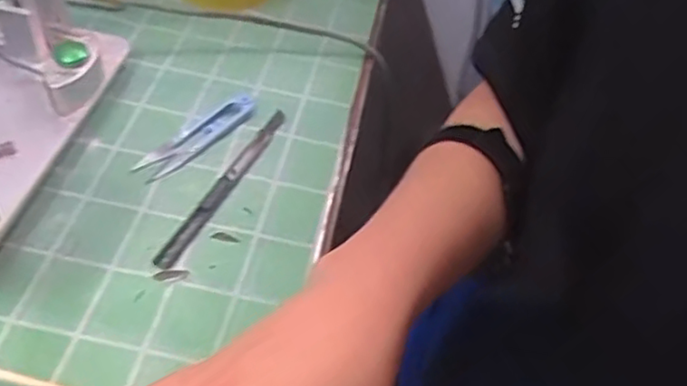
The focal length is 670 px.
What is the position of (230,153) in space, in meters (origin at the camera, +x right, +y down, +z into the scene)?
(-0.081, -0.028, 0.478)

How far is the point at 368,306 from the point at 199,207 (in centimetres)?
17.8

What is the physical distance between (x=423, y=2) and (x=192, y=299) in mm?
547

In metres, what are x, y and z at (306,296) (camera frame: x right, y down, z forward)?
(-0.017, 0.049, 0.318)

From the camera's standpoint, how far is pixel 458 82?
86.4 centimetres

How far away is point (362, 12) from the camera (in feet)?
2.061

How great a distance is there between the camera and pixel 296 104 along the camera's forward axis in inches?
20.59

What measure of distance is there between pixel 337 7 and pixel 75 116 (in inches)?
10.81

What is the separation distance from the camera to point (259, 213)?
1.463 feet

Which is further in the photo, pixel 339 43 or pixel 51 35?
pixel 339 43

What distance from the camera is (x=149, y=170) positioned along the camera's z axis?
0.459 meters

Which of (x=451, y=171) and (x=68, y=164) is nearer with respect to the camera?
(x=451, y=171)

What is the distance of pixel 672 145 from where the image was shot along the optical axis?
0.250 meters

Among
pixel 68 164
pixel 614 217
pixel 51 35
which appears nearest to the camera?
pixel 614 217

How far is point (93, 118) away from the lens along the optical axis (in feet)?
1.577

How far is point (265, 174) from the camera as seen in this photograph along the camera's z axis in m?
0.469

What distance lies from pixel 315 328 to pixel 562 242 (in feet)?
0.395

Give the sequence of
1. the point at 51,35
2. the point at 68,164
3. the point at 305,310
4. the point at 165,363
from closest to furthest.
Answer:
the point at 305,310 < the point at 165,363 < the point at 68,164 < the point at 51,35

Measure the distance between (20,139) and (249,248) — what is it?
0.552 ft

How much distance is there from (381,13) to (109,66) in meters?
0.260

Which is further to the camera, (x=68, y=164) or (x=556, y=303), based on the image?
(x=68, y=164)

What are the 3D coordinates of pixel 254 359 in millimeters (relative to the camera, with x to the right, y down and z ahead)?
(-39, 73, 293)

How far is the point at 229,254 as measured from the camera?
0.421 metres
